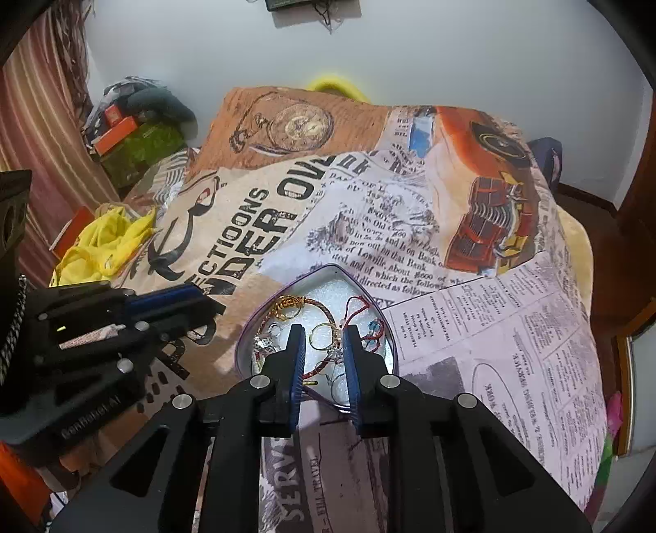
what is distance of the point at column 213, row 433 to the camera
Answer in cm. 6
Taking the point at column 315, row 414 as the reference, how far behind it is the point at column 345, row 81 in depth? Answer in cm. 82
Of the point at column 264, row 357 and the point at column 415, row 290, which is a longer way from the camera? point at column 415, row 290
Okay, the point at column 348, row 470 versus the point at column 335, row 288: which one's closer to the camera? point at column 348, row 470
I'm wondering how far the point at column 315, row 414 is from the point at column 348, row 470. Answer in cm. 4
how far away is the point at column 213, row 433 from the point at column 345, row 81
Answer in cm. 134
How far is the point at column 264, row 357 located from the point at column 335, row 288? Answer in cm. 7
